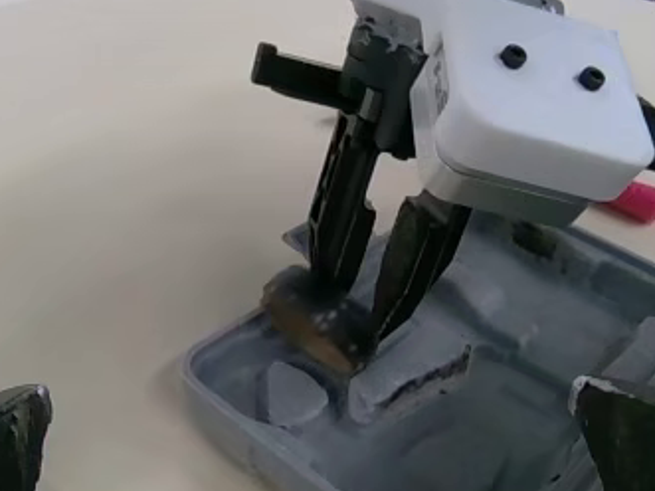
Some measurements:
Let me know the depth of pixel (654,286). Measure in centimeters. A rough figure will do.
33 cm.
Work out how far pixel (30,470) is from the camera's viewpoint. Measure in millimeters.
89 mm.
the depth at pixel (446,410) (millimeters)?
260 mm.
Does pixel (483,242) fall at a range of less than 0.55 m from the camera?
Yes.
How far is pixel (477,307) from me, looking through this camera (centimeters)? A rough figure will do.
30 cm.
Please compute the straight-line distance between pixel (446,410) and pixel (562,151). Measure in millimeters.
122 mm.
